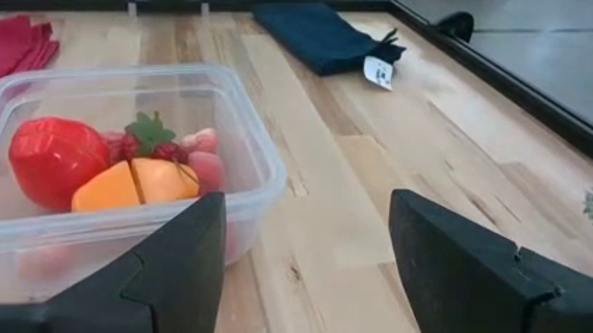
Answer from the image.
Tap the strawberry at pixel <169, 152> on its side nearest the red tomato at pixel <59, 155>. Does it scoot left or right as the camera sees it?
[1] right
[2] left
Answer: [1] right
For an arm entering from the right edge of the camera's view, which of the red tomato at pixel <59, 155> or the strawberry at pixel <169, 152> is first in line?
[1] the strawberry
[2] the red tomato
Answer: [1] the strawberry
